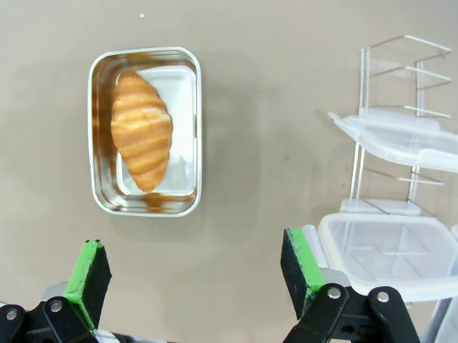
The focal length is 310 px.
(1) Turning the image 90 degrees clockwise, in which half would the lid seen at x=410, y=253 land, bottom or top?
Solution: bottom
(2) If the croissant roll is to end up where the lid is now, must it go left or right in the camera view?
Solution: right
(3) Which of the lid or the croissant roll leaves more empty space between itself and the top of the image?
Solution: the lid
